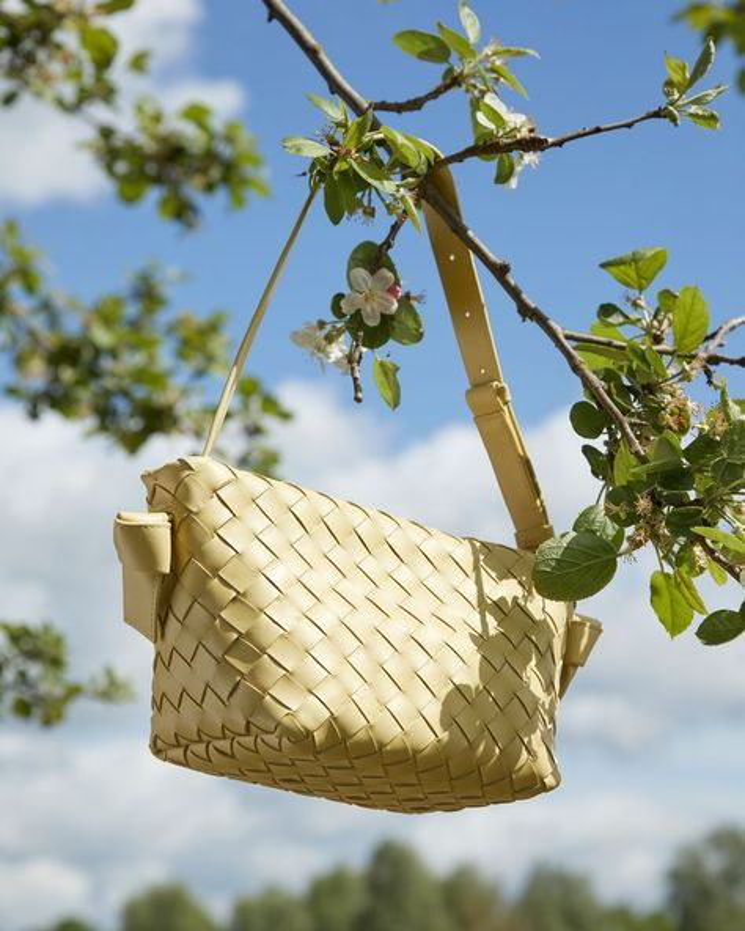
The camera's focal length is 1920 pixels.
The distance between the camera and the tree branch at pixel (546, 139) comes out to 1078 millimetres.
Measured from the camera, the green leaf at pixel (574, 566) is 1005 millimetres away.
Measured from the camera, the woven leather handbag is 1008 millimetres away.
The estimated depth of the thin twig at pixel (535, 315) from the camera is 1069 millimetres.
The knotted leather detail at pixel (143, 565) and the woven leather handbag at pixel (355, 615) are 114 millimetres apart.
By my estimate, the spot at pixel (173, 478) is 1006 millimetres from the camera.
